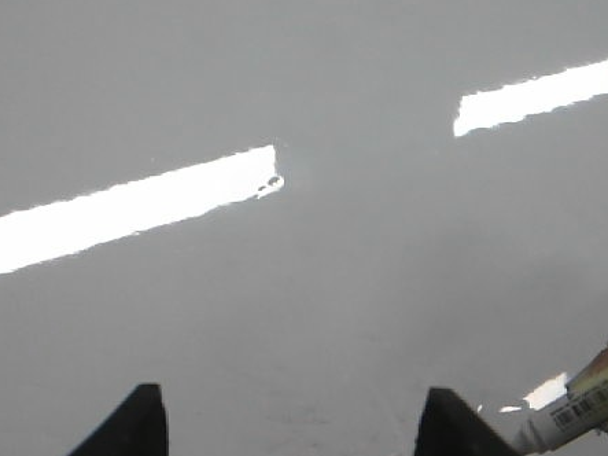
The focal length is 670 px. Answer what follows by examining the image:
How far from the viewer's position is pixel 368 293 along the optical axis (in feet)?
1.05

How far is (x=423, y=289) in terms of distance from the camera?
334 millimetres

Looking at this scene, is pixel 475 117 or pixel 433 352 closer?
pixel 433 352

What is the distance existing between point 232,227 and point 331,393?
0.284 ft

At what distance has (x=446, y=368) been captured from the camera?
31.6cm

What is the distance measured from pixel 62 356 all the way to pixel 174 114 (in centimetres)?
13.0

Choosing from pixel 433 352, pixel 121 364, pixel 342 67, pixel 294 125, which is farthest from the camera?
pixel 342 67

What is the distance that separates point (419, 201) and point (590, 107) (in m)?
0.18

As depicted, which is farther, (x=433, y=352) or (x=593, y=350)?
(x=593, y=350)

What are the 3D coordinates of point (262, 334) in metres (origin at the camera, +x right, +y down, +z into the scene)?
(-0.018, 0.046, 0.290)

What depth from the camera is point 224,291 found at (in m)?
0.29

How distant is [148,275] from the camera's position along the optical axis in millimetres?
284

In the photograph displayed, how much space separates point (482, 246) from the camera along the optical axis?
364 mm

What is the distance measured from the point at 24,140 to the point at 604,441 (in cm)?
30.3

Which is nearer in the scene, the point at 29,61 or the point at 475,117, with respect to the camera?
the point at 29,61

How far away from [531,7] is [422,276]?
0.864 feet

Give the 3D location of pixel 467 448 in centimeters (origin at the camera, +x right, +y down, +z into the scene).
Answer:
(2.2, 3.0, 9.2)

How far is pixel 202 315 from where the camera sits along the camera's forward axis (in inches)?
11.17

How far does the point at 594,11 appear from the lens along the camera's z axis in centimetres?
52.6

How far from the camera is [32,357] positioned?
25.2 centimetres

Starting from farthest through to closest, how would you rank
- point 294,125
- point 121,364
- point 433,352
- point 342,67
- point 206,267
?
point 342,67, point 294,125, point 433,352, point 206,267, point 121,364

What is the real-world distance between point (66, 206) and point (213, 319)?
7.8cm

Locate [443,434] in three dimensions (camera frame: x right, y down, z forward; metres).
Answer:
(0.020, 0.030, 0.099)
